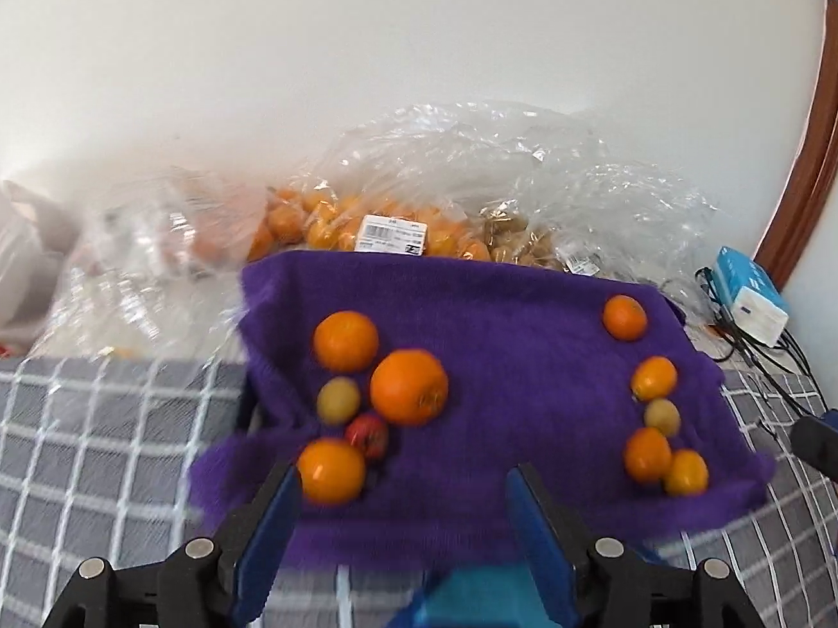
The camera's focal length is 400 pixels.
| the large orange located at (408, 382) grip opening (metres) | 0.04 |
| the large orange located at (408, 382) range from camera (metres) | 0.20 |
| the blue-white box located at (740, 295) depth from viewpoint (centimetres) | 35 |
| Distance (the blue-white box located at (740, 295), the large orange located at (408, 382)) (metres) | 0.44 |
